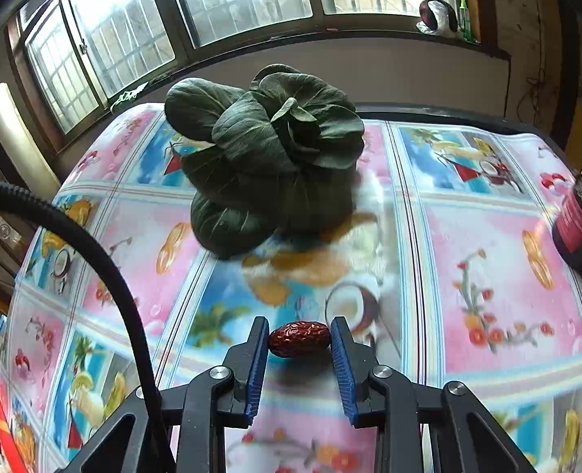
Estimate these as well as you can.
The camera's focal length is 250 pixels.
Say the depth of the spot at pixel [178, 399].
Estimated at 60 millimetres.
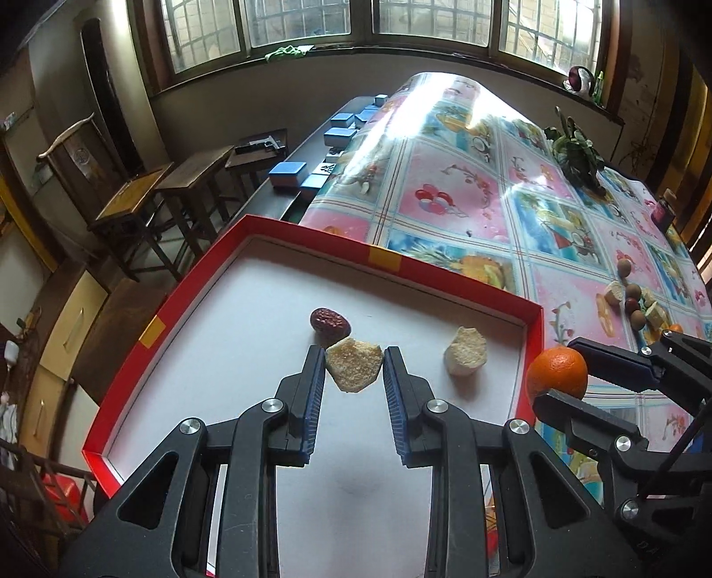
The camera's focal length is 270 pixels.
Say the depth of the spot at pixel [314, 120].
Estimated at 1188 millimetres.
